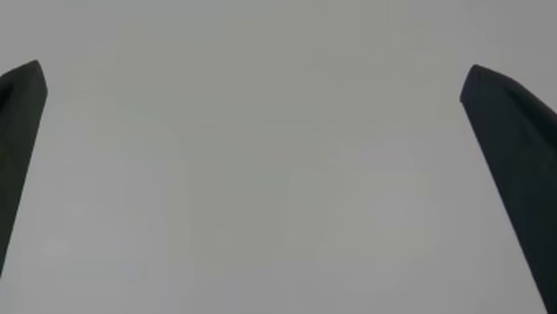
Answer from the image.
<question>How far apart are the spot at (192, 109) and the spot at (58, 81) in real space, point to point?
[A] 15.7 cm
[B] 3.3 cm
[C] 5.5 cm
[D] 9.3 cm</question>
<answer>D</answer>
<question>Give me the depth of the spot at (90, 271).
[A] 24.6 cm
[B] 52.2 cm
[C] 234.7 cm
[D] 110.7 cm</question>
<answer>A</answer>
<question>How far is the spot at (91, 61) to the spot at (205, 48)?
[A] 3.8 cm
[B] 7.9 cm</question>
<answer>B</answer>
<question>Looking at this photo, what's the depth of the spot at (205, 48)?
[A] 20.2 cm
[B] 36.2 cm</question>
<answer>B</answer>
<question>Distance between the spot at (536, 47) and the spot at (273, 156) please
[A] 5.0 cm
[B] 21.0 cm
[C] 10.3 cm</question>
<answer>B</answer>
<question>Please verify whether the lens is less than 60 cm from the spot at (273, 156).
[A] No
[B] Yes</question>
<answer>B</answer>
